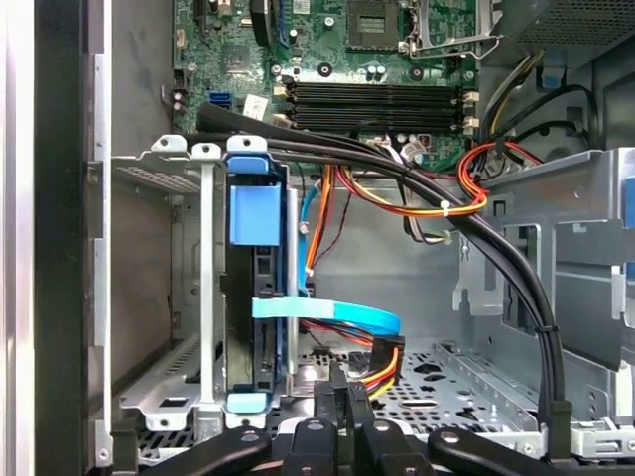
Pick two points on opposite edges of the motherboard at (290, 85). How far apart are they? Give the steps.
Physical span ≈ 24.4 cm
Edge pixels: (173, 85), (476, 85)
Span in the image = 476 - 173 = 303 px
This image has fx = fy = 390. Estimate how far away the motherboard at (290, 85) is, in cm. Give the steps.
Distance from the camera = focal length * physical span / span in the image = 390 * 24.4 / 303 = 31.4 cm
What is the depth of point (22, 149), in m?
0.322
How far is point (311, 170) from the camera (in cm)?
31.8
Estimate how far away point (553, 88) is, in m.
0.333
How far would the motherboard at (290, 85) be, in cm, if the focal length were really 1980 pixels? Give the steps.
Distance from the camera = focal length * physical span / span in the image = 1980 * 24.4 / 303 = 159.4 cm
